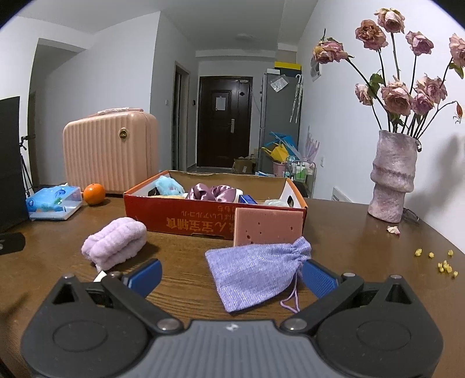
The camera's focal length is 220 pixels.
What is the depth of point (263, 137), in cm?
288.5
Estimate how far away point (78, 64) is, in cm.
215.1
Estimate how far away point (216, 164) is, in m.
4.85
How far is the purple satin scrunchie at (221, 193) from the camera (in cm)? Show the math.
Real size ≈ 8.6 cm
Edge pixels: (189, 190), (236, 194)
Size in the image = sqrt((236 - 189)^2 + (194 - 190)^2) = 47 px
Distance = focal length * real size / size in the image = 220 * 8.6 / 47 = 40.3 cm
